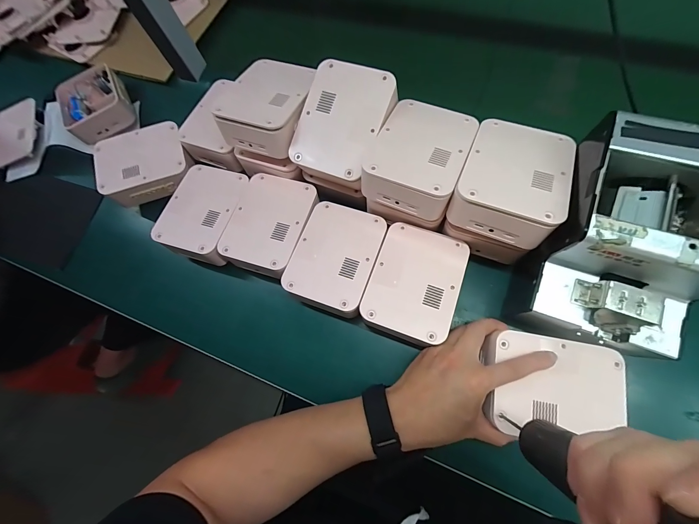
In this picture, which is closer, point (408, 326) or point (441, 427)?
point (441, 427)

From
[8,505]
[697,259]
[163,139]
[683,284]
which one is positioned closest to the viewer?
[697,259]

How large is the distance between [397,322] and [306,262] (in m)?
0.13

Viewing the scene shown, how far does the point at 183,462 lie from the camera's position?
29.9cm

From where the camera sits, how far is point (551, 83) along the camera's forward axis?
45.1 cm

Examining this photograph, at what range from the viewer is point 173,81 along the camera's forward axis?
20.48 inches

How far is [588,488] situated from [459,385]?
137mm

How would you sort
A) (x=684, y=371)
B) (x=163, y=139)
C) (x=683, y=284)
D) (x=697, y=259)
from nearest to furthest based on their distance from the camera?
1. (x=697, y=259)
2. (x=683, y=284)
3. (x=684, y=371)
4. (x=163, y=139)

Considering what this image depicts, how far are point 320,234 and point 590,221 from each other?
267mm

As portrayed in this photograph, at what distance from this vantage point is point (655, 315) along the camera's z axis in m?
0.25

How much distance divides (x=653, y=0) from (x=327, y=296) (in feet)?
2.85

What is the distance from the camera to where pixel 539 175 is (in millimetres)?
288

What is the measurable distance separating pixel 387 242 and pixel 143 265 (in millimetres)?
626

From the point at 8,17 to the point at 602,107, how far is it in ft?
3.48

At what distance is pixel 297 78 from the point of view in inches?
14.87

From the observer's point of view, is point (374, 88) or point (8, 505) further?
point (8, 505)

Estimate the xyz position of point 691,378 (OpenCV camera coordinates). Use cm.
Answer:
(37.2, 12.7, 32.3)

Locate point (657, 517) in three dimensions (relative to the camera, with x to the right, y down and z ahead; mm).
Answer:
(119, 99, 115)

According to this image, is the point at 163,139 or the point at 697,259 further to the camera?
the point at 163,139

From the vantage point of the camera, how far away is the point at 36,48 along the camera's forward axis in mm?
585

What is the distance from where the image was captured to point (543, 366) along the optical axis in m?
0.29

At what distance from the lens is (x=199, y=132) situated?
1.486 ft

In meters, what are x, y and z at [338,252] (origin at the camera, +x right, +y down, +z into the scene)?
(-0.013, -0.012, 0.362)
